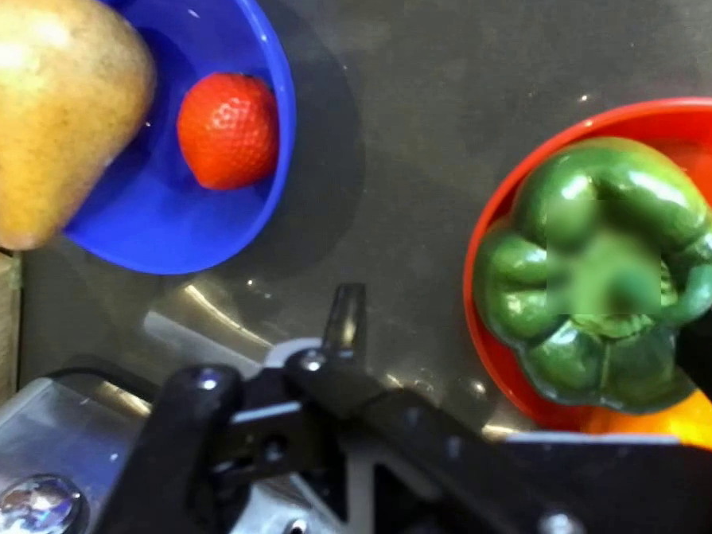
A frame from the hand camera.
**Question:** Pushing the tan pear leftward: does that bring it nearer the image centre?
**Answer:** No

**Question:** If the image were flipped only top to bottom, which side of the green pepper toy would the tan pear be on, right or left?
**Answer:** Left

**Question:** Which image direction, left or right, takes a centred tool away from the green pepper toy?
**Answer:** Left

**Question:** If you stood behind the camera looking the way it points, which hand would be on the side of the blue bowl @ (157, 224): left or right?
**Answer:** Left

